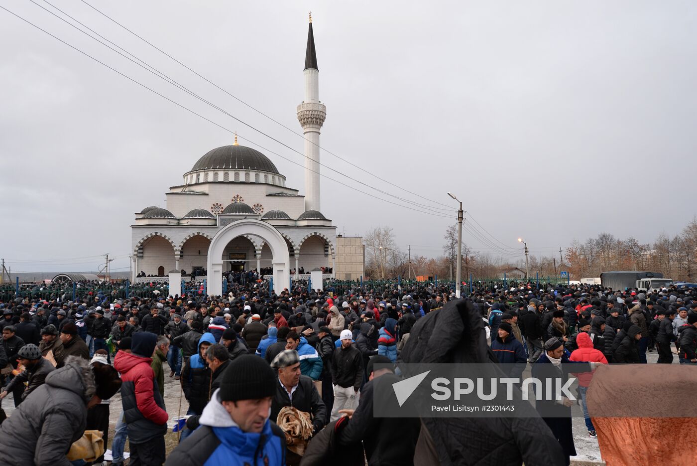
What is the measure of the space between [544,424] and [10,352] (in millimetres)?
7728

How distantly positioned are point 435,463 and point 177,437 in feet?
15.4

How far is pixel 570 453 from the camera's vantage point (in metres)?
4.72

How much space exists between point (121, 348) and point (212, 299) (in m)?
9.74

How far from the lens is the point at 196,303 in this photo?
11906 millimetres

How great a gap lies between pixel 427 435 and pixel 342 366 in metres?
3.56

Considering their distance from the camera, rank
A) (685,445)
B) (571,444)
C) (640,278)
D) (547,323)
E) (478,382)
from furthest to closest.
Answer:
1. (640,278)
2. (547,323)
3. (571,444)
4. (685,445)
5. (478,382)

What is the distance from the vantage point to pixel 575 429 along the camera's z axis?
20.0 ft

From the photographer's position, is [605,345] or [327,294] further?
[327,294]

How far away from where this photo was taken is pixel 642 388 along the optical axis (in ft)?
8.73

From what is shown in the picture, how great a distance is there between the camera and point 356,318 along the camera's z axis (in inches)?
371

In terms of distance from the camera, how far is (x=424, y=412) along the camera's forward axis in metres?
2.19

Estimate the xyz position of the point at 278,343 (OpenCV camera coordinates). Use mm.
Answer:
(-874, 1371, 5352)

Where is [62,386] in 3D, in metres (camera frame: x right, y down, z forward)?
(-1.81, 0.97, 2.73)

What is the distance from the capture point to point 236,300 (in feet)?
43.0

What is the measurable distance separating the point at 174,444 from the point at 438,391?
15.2 feet

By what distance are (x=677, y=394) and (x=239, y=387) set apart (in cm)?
253

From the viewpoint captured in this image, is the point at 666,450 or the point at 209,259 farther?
the point at 209,259

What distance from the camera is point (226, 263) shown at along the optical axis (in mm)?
40469

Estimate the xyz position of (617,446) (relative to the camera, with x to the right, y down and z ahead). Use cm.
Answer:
(172, 136, 276)

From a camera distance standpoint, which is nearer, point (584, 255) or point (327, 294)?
point (327, 294)

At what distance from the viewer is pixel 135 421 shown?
12.6 feet

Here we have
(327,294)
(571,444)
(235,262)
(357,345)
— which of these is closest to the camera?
(571,444)
